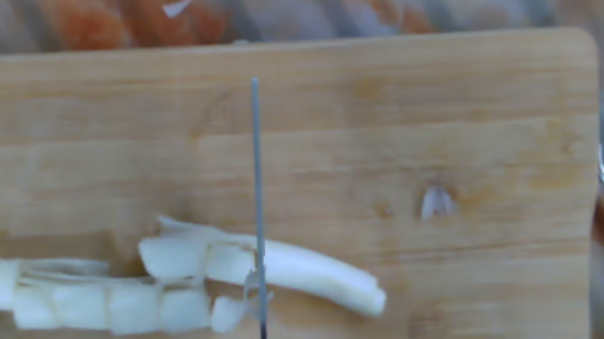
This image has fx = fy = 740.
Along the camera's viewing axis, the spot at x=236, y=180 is 32.7 centimeters out.
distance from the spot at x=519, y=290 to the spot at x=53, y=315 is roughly 20.6 centimeters
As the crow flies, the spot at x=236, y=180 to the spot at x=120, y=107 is 6.0 centimeters.
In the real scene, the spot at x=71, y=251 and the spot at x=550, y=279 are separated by 21.6 centimeters, point to point.
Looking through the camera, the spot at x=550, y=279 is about 34.0 centimeters away.
